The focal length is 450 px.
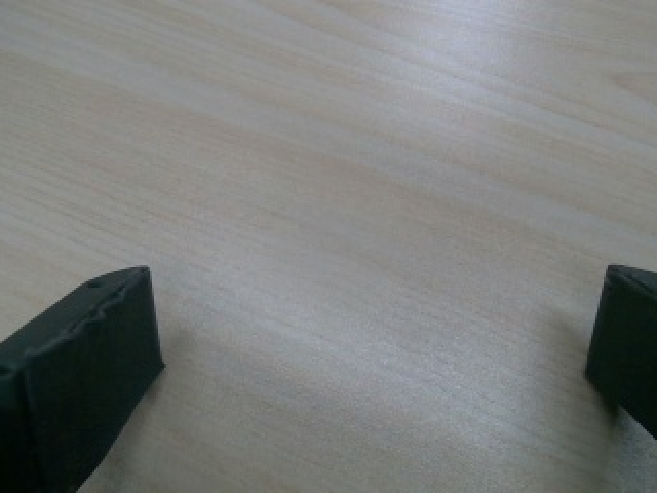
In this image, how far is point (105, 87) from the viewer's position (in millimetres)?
138

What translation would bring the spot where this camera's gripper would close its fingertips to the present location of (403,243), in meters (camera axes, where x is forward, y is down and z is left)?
(0.002, -0.007, -0.010)

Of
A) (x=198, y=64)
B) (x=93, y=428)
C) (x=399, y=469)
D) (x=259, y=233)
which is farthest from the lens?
(x=198, y=64)

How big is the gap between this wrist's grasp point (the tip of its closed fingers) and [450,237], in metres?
0.02

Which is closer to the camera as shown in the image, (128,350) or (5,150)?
(128,350)

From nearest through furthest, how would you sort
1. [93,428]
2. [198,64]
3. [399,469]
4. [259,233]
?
1. [93,428]
2. [399,469]
3. [259,233]
4. [198,64]

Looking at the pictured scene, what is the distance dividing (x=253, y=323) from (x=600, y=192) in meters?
0.10

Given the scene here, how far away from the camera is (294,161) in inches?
4.96

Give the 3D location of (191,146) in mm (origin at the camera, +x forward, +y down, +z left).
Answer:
(128, -29, 39)

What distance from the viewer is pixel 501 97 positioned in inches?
5.35

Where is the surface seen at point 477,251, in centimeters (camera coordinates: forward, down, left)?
(11.4, 0.1, -3.8)

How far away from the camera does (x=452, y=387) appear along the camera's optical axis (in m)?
0.10

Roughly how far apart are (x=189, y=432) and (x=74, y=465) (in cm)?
3.4

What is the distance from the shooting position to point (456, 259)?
0.11 metres

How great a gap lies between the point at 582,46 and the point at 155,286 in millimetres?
151

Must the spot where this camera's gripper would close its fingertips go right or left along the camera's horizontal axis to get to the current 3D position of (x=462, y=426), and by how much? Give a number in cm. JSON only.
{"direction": "right", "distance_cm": 2.0}

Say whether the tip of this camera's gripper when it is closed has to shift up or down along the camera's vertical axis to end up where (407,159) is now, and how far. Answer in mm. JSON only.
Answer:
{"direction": "up", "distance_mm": 31}

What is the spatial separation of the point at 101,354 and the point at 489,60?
0.14 metres

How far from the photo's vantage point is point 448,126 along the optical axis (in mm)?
131

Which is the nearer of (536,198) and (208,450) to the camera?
(208,450)

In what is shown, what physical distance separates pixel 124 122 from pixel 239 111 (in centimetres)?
3.4

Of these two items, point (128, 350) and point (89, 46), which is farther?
point (89, 46)

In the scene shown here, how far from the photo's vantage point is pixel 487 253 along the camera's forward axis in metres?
0.11

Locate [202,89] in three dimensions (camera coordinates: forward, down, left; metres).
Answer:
(0.138, -0.049, 0.039)

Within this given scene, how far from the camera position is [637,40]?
0.15 meters

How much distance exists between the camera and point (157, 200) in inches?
4.74

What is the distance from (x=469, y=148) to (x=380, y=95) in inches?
1.24
